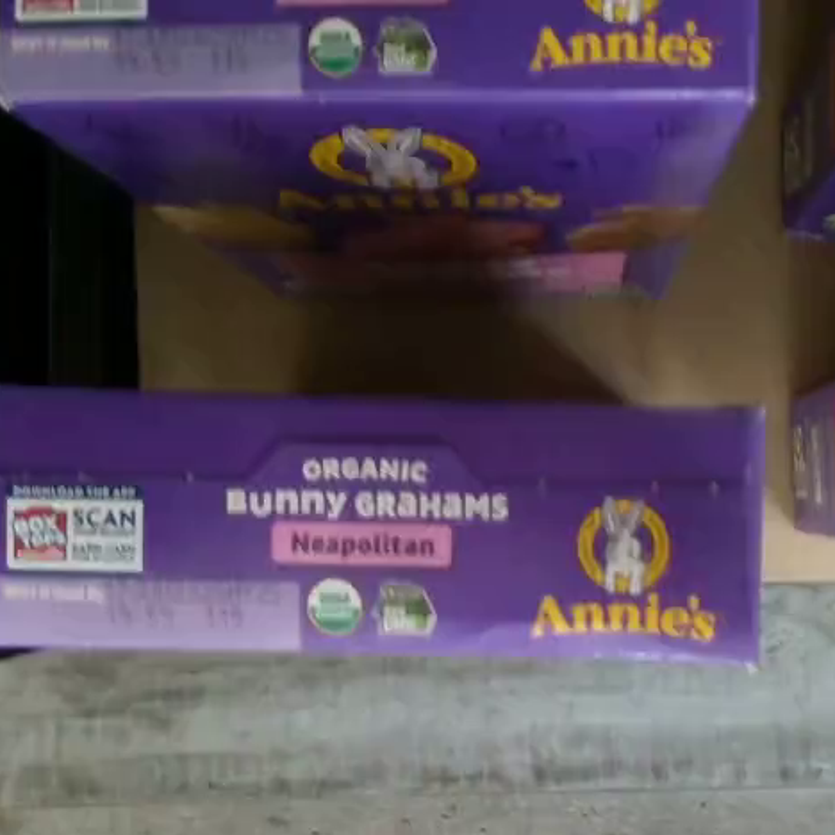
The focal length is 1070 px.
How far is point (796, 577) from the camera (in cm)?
38.0
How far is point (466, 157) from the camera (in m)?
0.22
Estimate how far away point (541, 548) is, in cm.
18.4
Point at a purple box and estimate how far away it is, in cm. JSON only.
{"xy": [366, 143], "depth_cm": 21.1}
